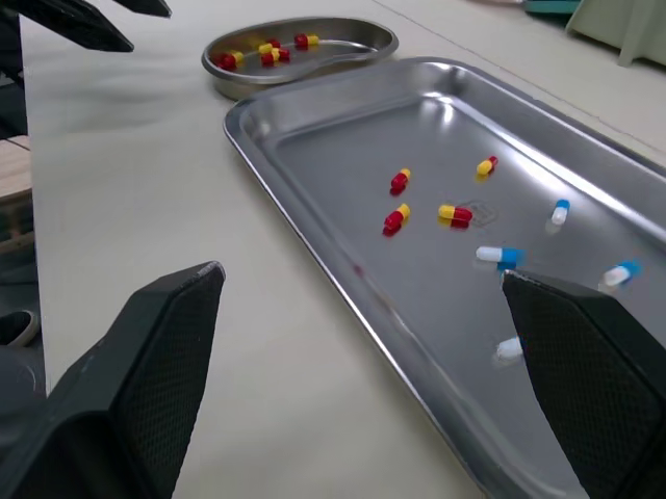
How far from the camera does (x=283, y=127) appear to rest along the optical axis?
0.295 m

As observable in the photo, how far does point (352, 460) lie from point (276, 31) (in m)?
0.399

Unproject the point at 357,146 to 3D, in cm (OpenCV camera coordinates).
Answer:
(1.8, -7.5, 28.5)

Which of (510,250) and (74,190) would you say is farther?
(74,190)

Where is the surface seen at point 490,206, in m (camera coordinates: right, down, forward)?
(0.097, -0.028, 0.245)

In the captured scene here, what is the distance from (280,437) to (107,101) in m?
0.306

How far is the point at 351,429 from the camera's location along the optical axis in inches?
5.95

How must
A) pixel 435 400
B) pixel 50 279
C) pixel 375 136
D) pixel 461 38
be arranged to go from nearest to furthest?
pixel 435 400 < pixel 50 279 < pixel 375 136 < pixel 461 38

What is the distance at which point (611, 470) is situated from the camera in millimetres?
65

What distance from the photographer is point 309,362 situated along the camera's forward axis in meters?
0.171

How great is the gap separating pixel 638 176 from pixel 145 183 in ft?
0.998

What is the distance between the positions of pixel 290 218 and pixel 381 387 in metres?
0.092

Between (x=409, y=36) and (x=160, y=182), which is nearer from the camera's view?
(x=160, y=182)

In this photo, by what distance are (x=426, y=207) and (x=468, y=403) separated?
0.122 m

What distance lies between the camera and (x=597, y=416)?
68mm

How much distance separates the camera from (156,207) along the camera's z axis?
9.39 inches

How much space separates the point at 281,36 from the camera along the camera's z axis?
40.8cm

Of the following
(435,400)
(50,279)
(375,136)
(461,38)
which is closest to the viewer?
(435,400)

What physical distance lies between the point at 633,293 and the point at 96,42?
377 millimetres

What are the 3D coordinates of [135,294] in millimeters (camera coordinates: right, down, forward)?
(-36, 8, 74)

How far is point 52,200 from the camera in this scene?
24.5cm

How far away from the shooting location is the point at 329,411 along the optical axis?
156mm

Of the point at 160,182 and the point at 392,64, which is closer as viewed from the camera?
the point at 160,182
